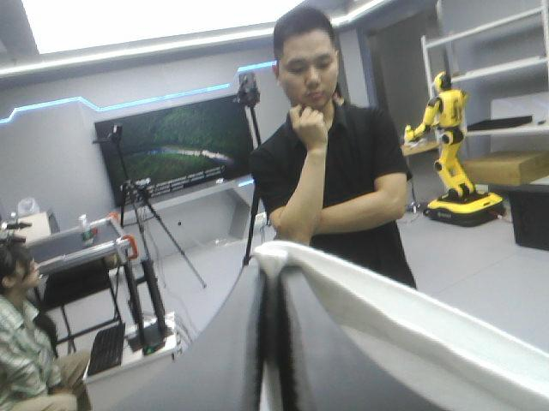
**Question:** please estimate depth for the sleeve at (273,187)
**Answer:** I'd say 116.2 cm.

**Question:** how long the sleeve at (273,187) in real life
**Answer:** Probably 17.2 cm.

